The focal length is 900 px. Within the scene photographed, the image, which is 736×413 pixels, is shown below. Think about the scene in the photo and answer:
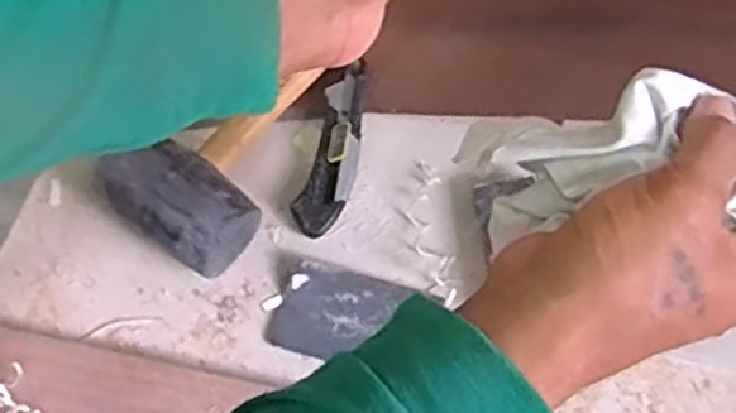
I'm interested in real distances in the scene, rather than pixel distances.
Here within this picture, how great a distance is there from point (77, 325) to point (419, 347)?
15.15 inches

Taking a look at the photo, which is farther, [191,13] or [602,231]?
[602,231]

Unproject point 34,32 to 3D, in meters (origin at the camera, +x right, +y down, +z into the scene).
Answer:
(-0.099, -0.052, 0.260)

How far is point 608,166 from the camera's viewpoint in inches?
14.01

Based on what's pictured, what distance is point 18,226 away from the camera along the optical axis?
673 mm

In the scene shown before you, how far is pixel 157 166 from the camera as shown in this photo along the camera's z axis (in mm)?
623

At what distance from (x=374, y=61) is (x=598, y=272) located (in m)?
0.431

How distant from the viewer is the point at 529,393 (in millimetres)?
323

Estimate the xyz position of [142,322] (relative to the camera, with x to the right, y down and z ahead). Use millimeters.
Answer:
(-164, 84, 652)

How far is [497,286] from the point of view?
352 mm

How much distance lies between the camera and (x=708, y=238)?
12.78 inches

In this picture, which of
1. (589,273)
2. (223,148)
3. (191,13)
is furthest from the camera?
(223,148)

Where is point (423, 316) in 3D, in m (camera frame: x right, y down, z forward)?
(0.021, 0.043, 0.357)

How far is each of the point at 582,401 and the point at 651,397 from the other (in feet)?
0.178

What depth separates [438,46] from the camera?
0.734 metres

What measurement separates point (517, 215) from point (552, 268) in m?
0.071

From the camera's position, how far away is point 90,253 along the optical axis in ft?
2.204

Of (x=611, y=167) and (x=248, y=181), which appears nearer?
(x=611, y=167)

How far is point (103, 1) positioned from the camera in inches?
10.45

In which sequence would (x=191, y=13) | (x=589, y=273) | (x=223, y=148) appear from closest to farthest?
1. (x=191, y=13)
2. (x=589, y=273)
3. (x=223, y=148)

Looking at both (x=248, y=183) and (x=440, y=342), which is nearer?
(x=440, y=342)

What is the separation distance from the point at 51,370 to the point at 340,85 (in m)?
0.301

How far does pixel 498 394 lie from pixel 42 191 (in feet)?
1.554
